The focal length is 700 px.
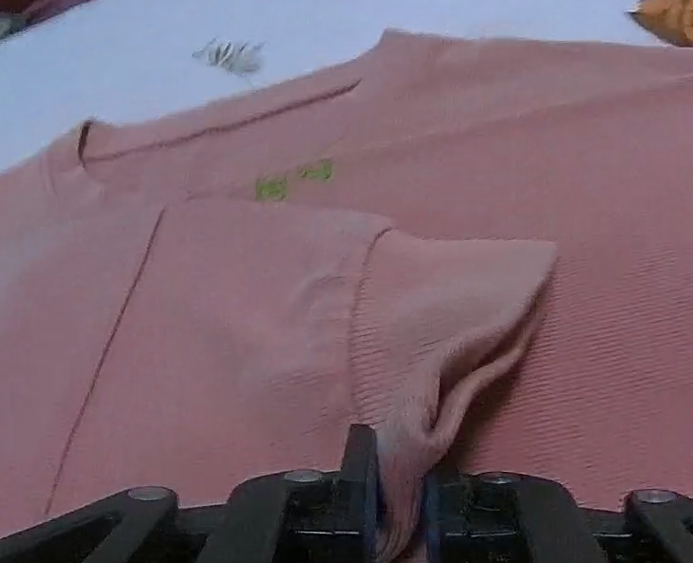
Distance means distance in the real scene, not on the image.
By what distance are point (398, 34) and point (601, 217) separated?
0.144 m

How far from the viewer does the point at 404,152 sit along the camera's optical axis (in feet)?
0.832

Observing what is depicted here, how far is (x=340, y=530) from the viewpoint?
0.093m

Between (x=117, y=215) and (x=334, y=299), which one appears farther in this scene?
(x=117, y=215)

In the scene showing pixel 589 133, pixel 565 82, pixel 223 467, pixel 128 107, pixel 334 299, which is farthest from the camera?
pixel 128 107

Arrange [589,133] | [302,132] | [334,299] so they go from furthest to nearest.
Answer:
1. [302,132]
2. [589,133]
3. [334,299]

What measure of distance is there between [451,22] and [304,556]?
0.905ft

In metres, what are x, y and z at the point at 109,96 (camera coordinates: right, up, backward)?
(-0.139, 0.107, -0.387)

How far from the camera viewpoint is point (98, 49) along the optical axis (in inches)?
17.56

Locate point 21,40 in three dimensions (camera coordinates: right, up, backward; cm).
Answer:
(-28.2, 20.4, -53.9)

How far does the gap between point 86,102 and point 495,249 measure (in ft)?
0.954

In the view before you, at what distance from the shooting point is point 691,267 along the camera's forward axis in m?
0.181

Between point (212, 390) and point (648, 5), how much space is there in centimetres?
24.8

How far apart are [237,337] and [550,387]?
0.096m

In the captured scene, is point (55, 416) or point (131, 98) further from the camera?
point (131, 98)

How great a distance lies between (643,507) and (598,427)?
0.078 meters

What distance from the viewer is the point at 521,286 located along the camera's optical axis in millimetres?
188

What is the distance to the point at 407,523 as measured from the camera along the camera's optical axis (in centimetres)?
13.1

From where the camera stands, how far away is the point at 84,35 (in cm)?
47.6

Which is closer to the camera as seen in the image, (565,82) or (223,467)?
(223,467)

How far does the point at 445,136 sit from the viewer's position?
0.831 ft

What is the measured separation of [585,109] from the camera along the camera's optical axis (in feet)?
0.785

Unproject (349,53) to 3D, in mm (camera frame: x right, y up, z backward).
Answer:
(1, 107, -323)
